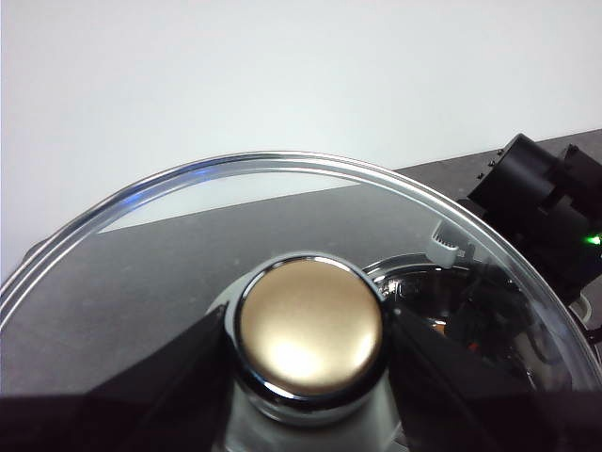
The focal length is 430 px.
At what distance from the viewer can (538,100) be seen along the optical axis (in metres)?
0.92

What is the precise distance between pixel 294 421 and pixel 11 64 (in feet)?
2.57

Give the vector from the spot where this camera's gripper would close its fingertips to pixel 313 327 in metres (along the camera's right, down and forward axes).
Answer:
(0.001, -0.003, -0.031)

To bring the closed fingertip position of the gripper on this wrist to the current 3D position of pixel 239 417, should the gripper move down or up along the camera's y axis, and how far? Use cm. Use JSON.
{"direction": "down", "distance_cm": 2.2}

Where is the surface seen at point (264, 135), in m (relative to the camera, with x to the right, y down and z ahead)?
(-0.082, -0.174, 0.812)

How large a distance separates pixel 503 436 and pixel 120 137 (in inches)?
31.49

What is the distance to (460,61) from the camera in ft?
2.72

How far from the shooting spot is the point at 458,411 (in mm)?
76

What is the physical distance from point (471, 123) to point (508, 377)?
36.03 inches

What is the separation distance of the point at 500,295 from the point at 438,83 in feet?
2.15

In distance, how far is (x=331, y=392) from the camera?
9.3 centimetres

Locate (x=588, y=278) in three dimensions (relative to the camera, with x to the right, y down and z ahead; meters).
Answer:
(0.195, 0.036, 0.298)

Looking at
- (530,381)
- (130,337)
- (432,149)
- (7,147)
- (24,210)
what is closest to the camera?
(530,381)

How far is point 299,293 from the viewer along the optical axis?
107 mm

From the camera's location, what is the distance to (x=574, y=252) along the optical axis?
28.9cm

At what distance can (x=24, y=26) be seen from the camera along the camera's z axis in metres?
0.64

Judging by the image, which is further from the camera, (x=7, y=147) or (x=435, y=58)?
(x=435, y=58)

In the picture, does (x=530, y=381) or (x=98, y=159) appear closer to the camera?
(x=530, y=381)

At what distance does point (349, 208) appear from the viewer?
83.6cm

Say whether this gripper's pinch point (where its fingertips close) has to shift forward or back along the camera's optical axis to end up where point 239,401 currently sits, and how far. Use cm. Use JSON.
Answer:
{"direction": "back", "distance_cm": 2.3}

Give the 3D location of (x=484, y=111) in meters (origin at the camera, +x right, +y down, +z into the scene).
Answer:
(0.372, -0.242, 0.903)

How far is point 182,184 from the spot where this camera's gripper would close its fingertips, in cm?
10.9

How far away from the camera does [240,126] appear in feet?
2.60

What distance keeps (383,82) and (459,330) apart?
607 mm

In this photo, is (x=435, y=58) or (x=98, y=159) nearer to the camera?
(x=98, y=159)

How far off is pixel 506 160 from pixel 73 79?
0.68 m

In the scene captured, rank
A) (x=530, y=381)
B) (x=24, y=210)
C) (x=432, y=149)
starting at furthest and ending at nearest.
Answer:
1. (x=432, y=149)
2. (x=24, y=210)
3. (x=530, y=381)
